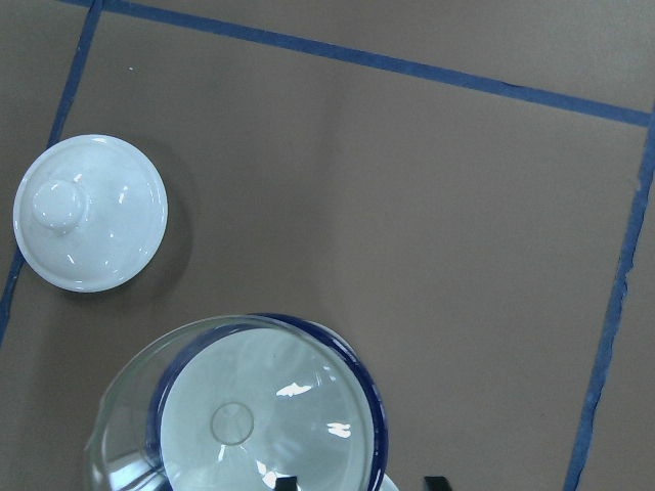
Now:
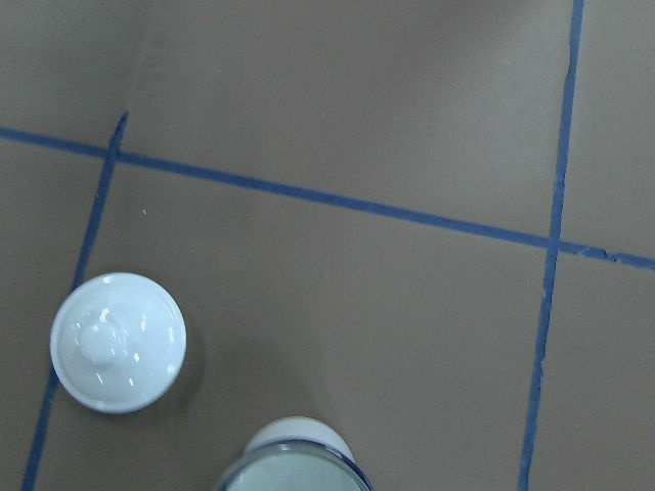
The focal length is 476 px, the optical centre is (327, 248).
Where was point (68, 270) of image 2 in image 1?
[41, 134]
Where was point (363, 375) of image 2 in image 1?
[385, 277]
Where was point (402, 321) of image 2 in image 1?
[440, 212]
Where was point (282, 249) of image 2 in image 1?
[292, 115]
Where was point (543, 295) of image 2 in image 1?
[637, 186]
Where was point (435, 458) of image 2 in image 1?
[471, 386]
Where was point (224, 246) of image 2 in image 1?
[221, 109]
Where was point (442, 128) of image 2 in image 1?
out of view
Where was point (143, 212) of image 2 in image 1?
[127, 66]
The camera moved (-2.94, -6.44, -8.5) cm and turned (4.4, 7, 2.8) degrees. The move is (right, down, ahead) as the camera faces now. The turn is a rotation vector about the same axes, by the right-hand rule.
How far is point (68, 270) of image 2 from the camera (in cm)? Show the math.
Same point in image 1: (41, 134)
Lens distortion: small
With the camera's turn undone = (41, 134) rotated by (-4.4, -7, -2.8) degrees = (-45, 180)
Shift in x = -45 - 68 = -113 px
Pixels from centre = -45 - 327 = -372 px
Depth = (focal length · move right - pixels from centre · move ahead) / shift = (476 · (-2.94) - (-372) · (-8.5)) / (-113) = (-1399.44 - 3162) / (-113) = -4561.44 / (-113) = 40.4 cm
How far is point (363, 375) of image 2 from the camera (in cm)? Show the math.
Same point in image 1: (385, 277)
Lens distortion: small
With the camera's turn undone = (385, 277) rotated by (-4.4, -7, -2.8) degrees = (329, 312)
Shift in y = 312 - 375 = -63 px
Pixels from centre = 312 - 248 = 64 px
Depth = (focal length · move down - pixels from centre · move ahead) / shift = (476 · (-6.44) - 64 · (-8.5)) / (-63) = (-3065.44 - (-544)) / (-63) = -2521.44 / (-63) = 40.0 cm
